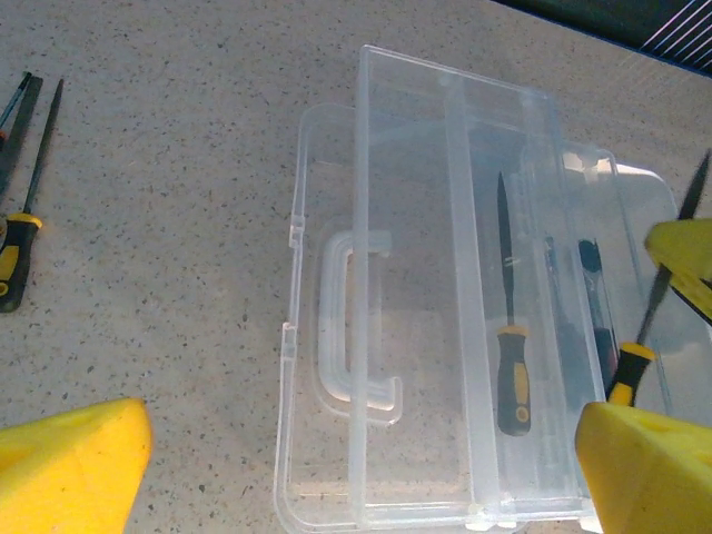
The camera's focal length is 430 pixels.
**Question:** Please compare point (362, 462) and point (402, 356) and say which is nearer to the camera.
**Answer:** Point (362, 462)

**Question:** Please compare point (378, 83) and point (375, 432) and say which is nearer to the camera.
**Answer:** Point (378, 83)

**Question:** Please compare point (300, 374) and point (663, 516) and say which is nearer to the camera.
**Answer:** Point (663, 516)

